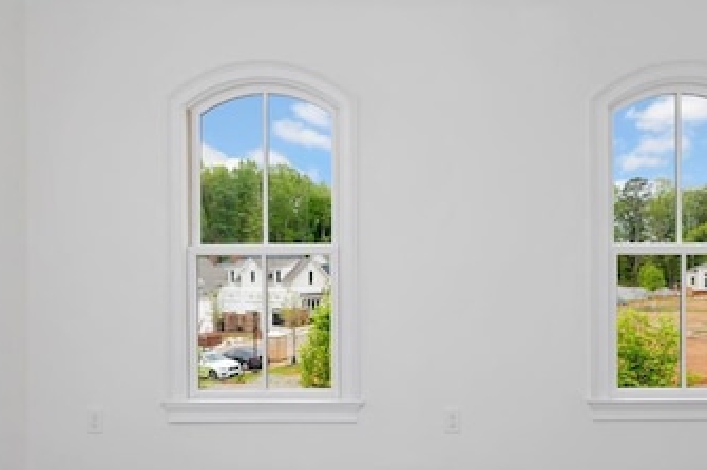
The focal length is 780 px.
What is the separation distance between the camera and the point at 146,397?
13.9 ft

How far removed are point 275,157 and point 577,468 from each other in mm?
2372

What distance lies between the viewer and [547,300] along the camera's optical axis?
415cm

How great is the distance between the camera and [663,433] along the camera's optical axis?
4.08 meters

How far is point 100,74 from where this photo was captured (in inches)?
171

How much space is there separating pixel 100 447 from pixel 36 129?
175 centimetres

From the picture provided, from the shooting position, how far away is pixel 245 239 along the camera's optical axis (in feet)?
14.3

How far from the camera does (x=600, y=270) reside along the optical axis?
163 inches

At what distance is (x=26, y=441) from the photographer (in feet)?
13.9

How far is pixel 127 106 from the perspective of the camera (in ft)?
14.2

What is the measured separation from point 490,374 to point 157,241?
6.37 feet

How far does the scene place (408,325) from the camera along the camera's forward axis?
419 centimetres

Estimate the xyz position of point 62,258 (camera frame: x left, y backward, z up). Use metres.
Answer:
(1.57, -4.29, -0.13)

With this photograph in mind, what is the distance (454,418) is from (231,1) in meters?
2.56

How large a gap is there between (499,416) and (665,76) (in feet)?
6.71

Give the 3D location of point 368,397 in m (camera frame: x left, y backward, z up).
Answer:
(-0.08, -4.17, -0.88)

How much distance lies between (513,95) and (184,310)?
213cm

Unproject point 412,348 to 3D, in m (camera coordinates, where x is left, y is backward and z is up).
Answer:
(-0.32, -4.18, -0.62)
